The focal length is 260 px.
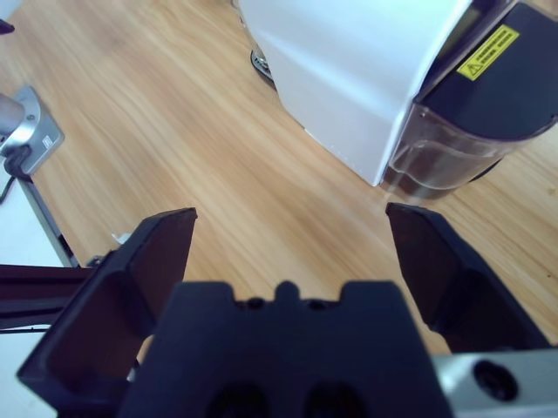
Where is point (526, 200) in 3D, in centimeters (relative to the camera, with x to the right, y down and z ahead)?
(26.9, -2.4, 28.7)

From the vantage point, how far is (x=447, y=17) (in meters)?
0.12

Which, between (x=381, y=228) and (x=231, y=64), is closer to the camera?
(x=381, y=228)

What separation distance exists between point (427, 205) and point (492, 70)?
0.17 meters

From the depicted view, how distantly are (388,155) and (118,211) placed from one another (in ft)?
1.28

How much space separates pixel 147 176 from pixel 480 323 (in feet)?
1.42

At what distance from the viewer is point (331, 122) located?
269mm

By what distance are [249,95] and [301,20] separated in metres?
0.22

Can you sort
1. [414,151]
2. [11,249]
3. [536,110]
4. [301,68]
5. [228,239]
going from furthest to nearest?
[11,249] > [228,239] > [301,68] > [414,151] > [536,110]

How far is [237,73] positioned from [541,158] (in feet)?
1.37

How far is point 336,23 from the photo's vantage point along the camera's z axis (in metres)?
0.17

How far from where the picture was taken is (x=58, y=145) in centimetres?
45.0

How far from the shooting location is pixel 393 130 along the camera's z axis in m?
0.20

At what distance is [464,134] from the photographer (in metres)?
0.15

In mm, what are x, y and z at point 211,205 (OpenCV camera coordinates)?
(-107, -24, 367)

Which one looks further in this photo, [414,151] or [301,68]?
[301,68]

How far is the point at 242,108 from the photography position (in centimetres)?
38.6

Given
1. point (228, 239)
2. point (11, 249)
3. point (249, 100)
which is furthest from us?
point (11, 249)

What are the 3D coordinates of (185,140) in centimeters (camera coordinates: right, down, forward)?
(-15.6, -12.5, 39.7)

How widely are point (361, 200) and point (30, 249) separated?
1.762ft

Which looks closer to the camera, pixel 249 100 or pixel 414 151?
pixel 414 151

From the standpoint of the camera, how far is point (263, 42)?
0.827 feet

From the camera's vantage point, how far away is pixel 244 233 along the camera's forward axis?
1.144ft
